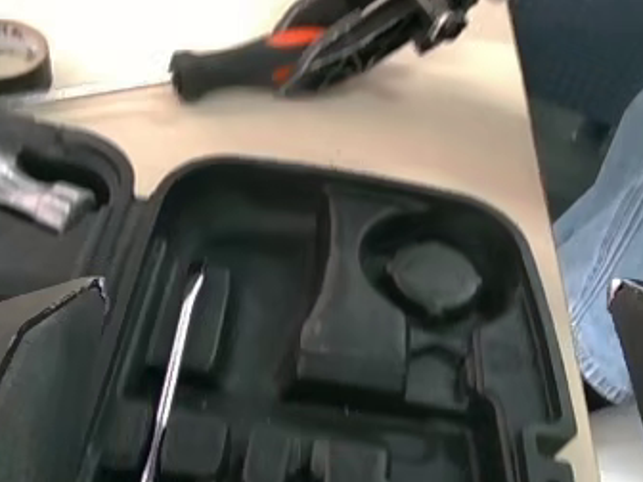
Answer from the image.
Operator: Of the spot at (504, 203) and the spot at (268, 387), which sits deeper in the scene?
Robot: The spot at (504, 203).
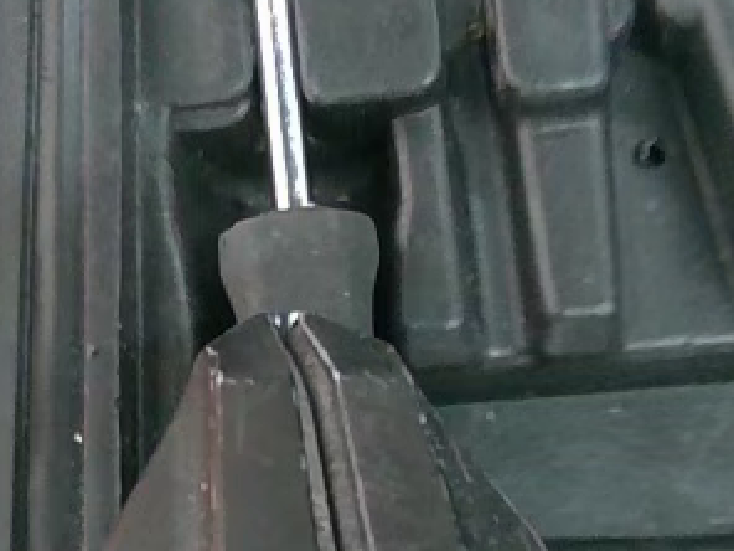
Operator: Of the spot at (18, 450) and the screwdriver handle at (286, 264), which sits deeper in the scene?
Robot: The screwdriver handle at (286, 264).
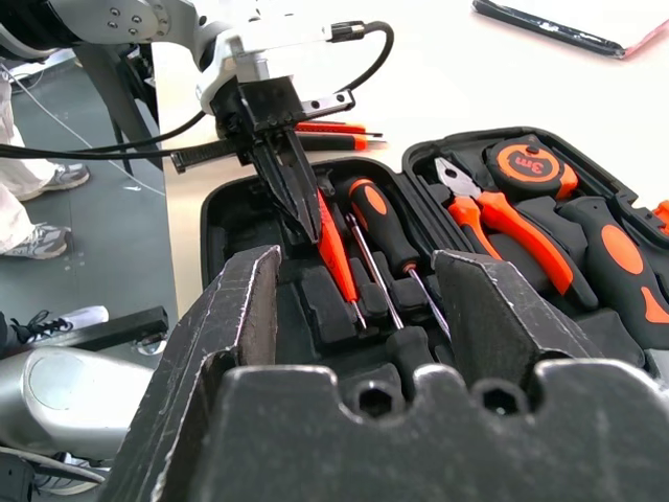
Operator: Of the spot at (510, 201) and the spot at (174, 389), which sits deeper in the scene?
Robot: The spot at (510, 201).
